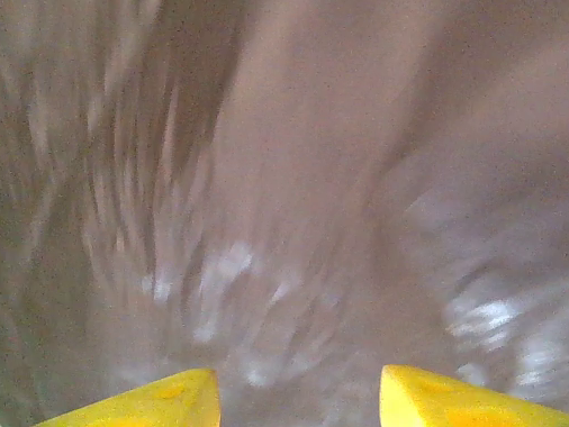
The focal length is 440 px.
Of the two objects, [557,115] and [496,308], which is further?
[496,308]

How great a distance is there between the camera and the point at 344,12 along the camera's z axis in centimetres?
16.7

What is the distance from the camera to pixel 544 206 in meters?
0.16

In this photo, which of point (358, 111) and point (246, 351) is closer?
point (358, 111)

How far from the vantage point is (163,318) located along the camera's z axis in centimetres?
26.4

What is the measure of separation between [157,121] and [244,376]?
0.15 metres

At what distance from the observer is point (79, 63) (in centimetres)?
23.3

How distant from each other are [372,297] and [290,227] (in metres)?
0.05

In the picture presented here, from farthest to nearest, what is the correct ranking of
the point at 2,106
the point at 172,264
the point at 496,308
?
the point at 2,106, the point at 172,264, the point at 496,308

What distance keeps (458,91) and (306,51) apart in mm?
62

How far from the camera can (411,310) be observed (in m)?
0.19

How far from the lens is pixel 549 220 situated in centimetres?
15.6

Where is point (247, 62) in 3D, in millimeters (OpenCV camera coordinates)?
(-16, -65, 191)

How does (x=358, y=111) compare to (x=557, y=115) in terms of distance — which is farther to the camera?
(x=358, y=111)

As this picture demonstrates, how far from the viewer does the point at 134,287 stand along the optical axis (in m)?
0.27

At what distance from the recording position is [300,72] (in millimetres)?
182

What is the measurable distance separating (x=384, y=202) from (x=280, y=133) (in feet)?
0.18

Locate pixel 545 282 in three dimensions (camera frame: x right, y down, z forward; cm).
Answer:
(9.9, 2.6, 16.3)

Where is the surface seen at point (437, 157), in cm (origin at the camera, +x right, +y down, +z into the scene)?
(5.9, -2.1, 16.7)

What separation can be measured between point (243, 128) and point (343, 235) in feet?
0.22

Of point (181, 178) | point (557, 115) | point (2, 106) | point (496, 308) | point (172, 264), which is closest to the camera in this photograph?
point (557, 115)

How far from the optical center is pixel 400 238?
0.18 meters

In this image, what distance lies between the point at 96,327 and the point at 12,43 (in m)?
0.18
